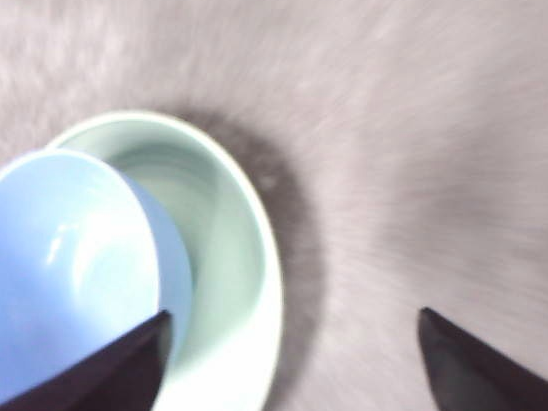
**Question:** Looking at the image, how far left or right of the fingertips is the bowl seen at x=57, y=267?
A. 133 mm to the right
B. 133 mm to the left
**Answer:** B

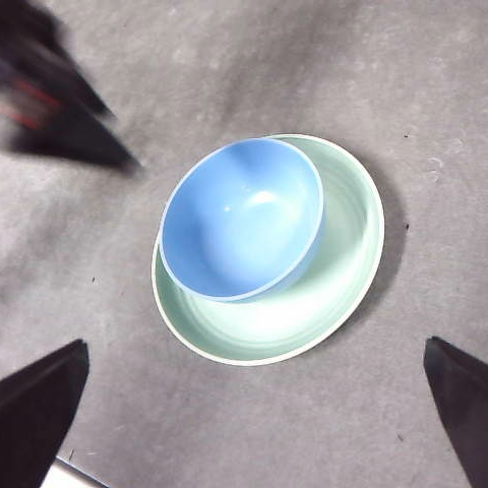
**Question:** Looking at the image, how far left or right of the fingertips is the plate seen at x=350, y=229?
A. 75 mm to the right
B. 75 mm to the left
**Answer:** A

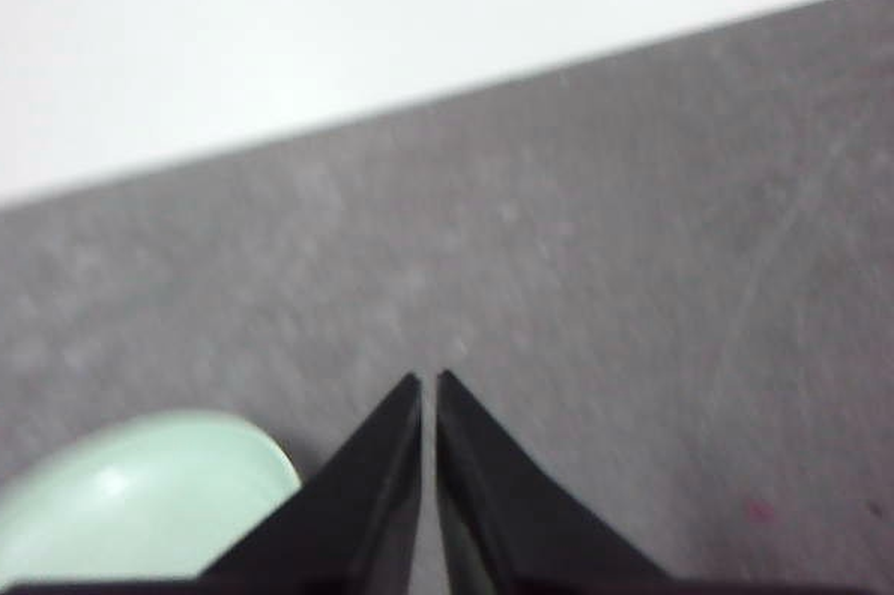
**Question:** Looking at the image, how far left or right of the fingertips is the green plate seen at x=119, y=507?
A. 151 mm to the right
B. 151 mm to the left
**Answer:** B

